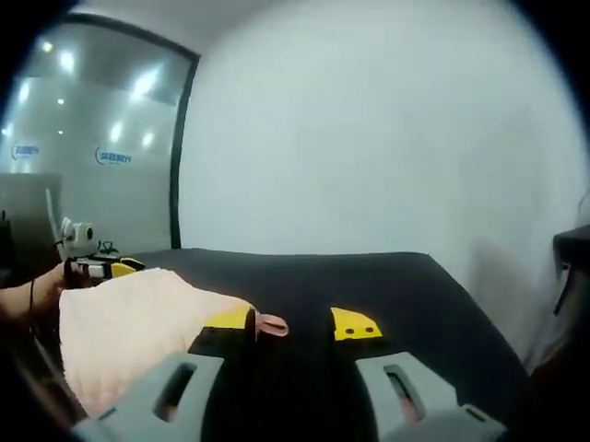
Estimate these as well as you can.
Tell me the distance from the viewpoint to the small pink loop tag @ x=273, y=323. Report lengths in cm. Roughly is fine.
Close to 17 centimetres.
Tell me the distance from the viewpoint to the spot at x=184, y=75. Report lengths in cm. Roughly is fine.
Close to 103 centimetres.
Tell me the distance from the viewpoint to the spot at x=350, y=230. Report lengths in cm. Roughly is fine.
Close to 63 centimetres.
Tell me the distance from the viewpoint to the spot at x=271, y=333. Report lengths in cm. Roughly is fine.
Close to 17 centimetres.
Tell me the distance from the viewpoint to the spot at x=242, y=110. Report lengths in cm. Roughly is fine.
Close to 83 centimetres.
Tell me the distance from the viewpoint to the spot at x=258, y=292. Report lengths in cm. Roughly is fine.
Close to 31 centimetres.
